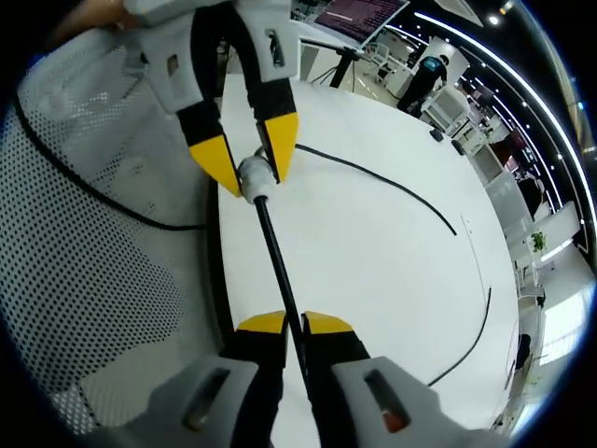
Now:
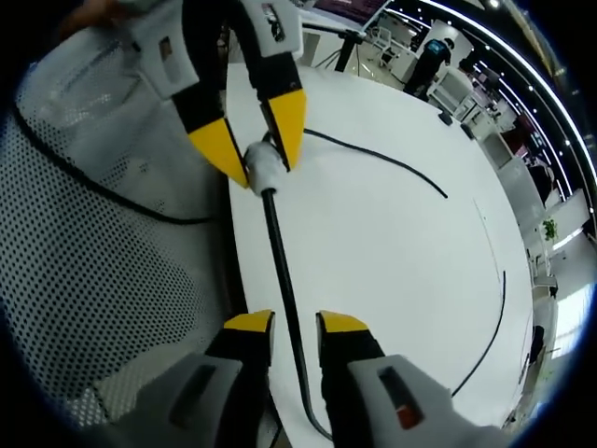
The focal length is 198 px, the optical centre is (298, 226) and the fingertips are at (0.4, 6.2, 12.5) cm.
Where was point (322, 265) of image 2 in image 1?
[307, 273]
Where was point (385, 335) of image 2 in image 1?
[369, 337]
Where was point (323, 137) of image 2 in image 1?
[313, 152]
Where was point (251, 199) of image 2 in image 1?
[243, 206]
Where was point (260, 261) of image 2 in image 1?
[245, 268]
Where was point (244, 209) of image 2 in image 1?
[232, 216]
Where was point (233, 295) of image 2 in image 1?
[217, 300]
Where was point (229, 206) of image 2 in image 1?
[216, 213]
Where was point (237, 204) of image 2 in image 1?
[225, 211]
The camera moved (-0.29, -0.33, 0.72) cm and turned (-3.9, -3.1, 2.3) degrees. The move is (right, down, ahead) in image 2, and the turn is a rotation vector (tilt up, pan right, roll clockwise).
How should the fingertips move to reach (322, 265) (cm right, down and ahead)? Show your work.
Match in image 1: (307, 273)
Lens distortion: small
Corrected for the turn = (307, 273) rotated by (3.9, 3.1, -2.3) degrees = (319, 259)
Shift in y = 259 - 265 = -6 px, too small to triangulate
Estimated depth ≈ 20.8 cm
Right of the camera = (x - centre x) * depth / focal length = (322 - 298) * 20.8 / 198 = 2.5 cm
Down from the camera = (y - centre y) * depth / focal length = (265 - 226) * 20.8 / 198 = 4.1 cm
Offset = (right, down, depth) - fingertips = (2.5, 4.1, 20.8) - (0.4, 6.2, 12.5) = (2.1, -2.1, 8.3) cm
Would the fingertips close on that exact spot? no
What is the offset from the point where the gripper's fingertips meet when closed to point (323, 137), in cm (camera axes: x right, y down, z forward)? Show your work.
Match in image 1: (313, 152)
Lens distortion: small
Corrected for the turn = (313, 152) rotated by (3.9, 3.1, -2.3) degrees = (321, 135)
Shift in x = 321 - 323 = -2 px, too small to triangulate
Estimated depth ≈ 27.2 cm
Right of the camera ≈ 3.7 cm
Down from the camera ≈ -13.3 cm
Offset = (right, down, depth) - fingertips = (3.7, -13.3, 27.2) - (0.4, 6.2, 12.5) = (3.3, -19.5, 14.7) cm
Would the fingertips close on that exact spot? no
